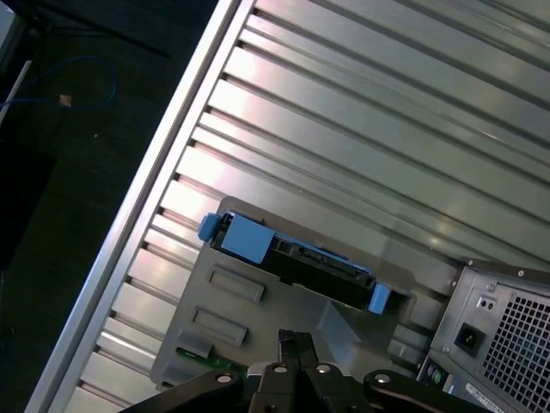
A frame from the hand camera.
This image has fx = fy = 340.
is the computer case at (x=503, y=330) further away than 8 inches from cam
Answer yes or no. Yes
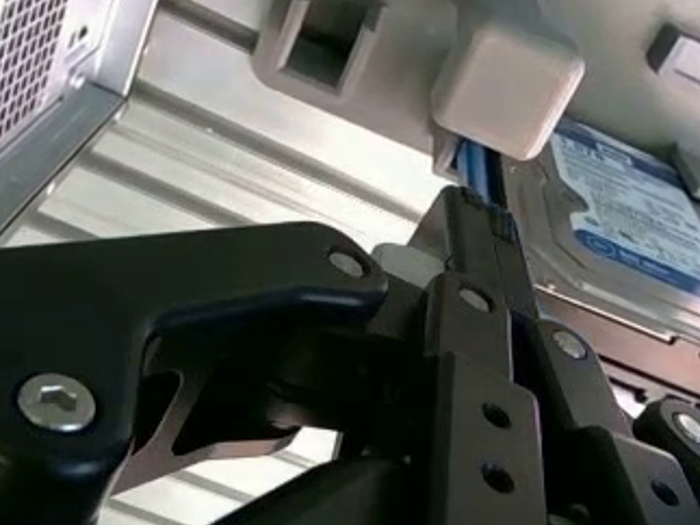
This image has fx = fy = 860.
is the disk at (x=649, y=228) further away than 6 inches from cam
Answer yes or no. Yes
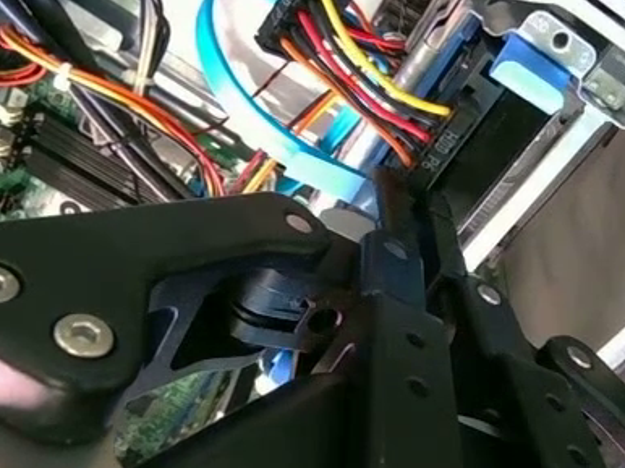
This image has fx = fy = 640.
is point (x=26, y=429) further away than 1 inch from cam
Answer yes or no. Yes
